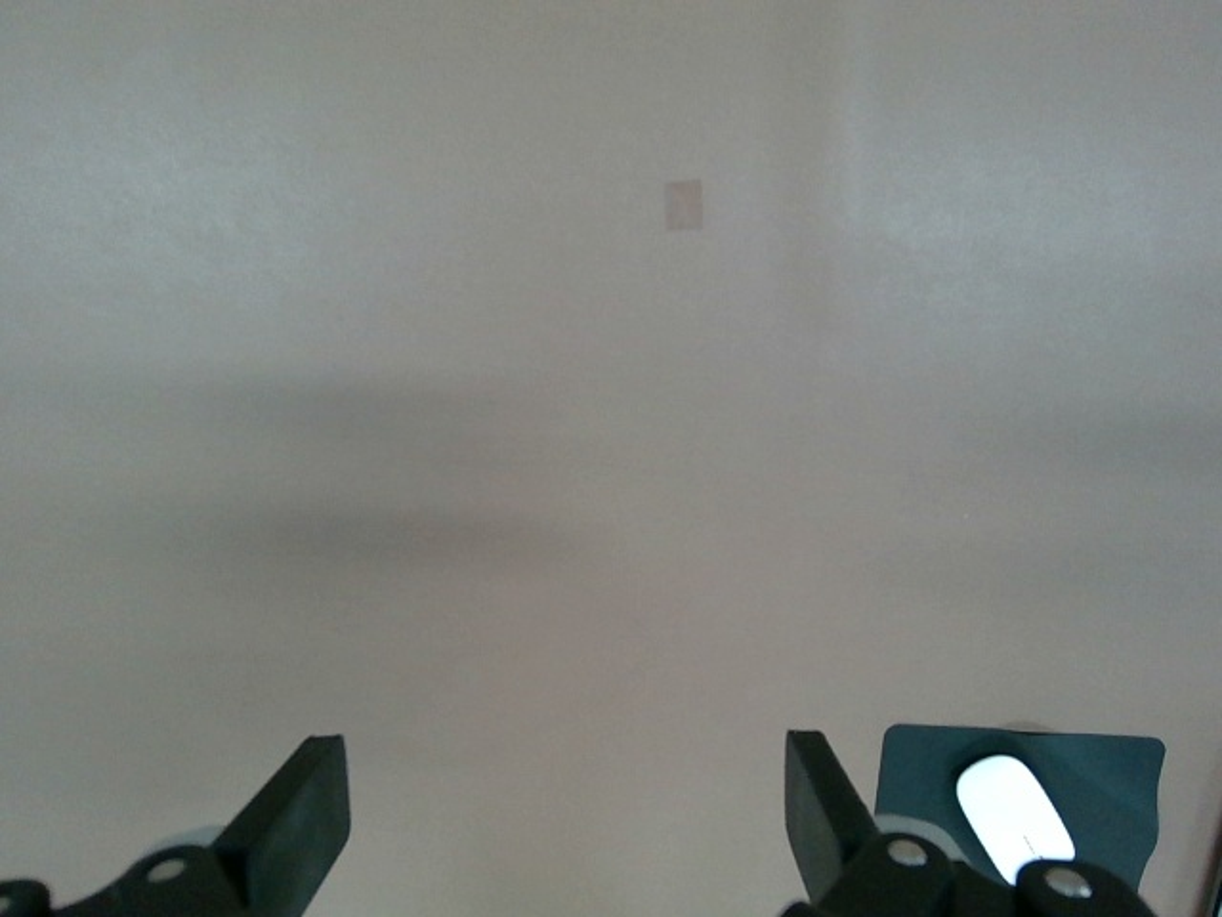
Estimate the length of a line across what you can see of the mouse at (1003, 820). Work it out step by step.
True span ≈ 5.7 cm
Edge pixels: (976, 836), (1046, 797)
Span in pixels = √((1046 - 976)² + (836 - 797)²) = 80 px
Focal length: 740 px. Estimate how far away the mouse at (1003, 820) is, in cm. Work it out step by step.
Distance from the camera = focal length · true span / span in pixels = 740 · 5.7 / 80 = 52.7 cm
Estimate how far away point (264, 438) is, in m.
0.508
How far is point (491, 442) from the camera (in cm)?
50.3
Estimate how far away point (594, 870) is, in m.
0.576
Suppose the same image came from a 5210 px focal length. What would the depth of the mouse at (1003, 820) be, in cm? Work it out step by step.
Distance from the camera = focal length · true span / span in pixels = 5210 · 5.7 / 80 = 371.2 cm
